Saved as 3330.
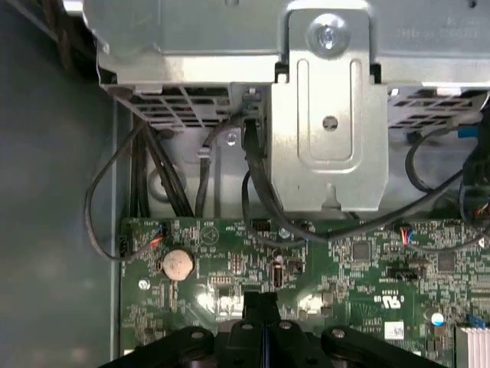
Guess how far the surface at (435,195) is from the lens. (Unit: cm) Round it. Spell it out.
Nineteen centimetres.
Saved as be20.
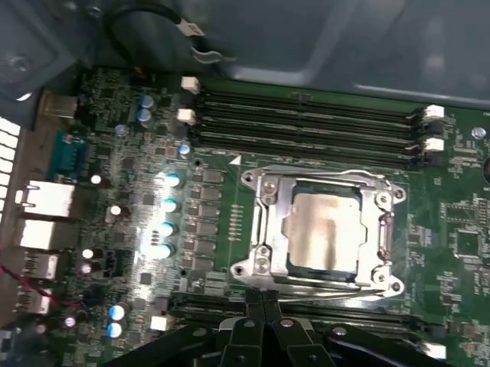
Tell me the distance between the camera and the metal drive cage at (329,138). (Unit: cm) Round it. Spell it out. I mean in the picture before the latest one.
Twelve centimetres.
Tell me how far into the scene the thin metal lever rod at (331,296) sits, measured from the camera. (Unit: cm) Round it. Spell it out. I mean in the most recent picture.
Eighteen centimetres.
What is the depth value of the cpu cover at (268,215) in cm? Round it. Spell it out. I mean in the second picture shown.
Eighteen centimetres.
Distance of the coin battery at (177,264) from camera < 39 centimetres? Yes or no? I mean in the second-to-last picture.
Yes.
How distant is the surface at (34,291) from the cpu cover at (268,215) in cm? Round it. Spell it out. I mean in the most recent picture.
Thirteen centimetres.
